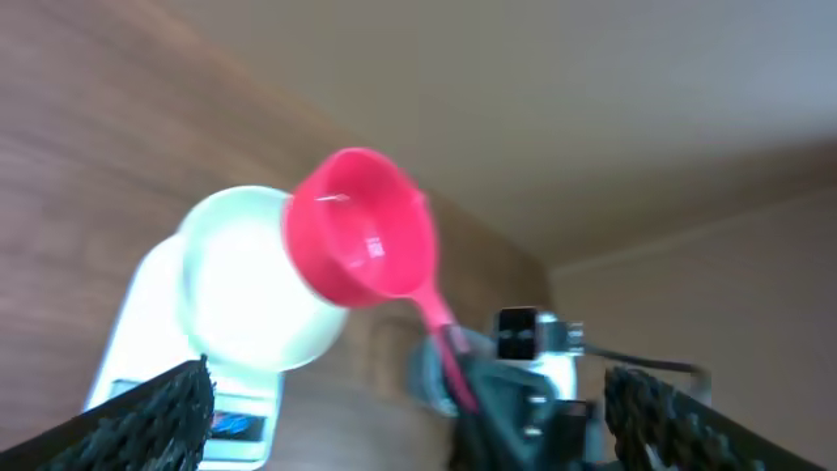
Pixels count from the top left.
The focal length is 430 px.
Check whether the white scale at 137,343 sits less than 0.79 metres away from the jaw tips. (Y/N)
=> Y
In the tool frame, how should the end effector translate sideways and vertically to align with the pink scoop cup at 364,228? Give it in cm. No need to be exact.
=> Left: 3 centimetres, down: 4 centimetres
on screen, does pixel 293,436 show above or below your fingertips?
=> Below
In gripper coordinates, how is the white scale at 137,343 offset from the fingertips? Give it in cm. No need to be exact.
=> Left: 23 centimetres, down: 16 centimetres, forward: 20 centimetres
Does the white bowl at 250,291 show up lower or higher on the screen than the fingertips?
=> Higher
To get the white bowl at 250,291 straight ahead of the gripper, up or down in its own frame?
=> Down
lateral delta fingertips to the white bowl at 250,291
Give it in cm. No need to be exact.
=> Left: 17 centimetres
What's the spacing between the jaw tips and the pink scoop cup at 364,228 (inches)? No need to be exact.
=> ~7 inches
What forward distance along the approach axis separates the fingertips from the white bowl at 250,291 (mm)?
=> ~285 millimetres
